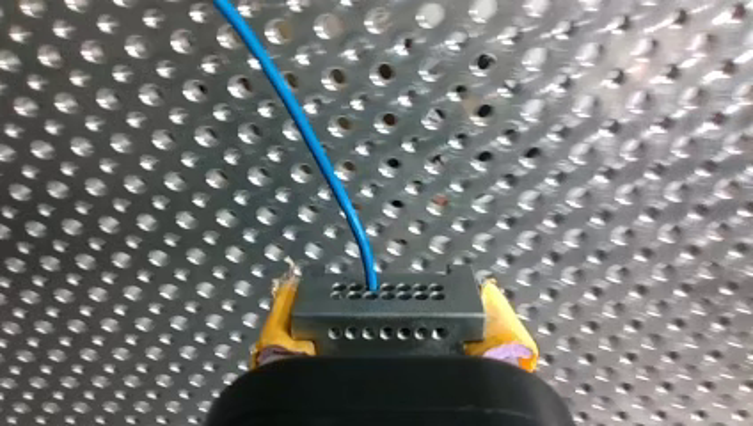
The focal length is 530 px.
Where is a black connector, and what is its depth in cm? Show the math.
Location: (388, 322)
Edges: (292, 311), (483, 311)
Size in the image = 483 - 292 = 191 px
True size: about 4.1 cm
Depth = focal length * true size / size in the image = 530 * 4.1 / 191 = 11.4 cm
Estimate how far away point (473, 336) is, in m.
0.113
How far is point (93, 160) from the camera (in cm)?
24.8
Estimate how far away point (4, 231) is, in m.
0.272
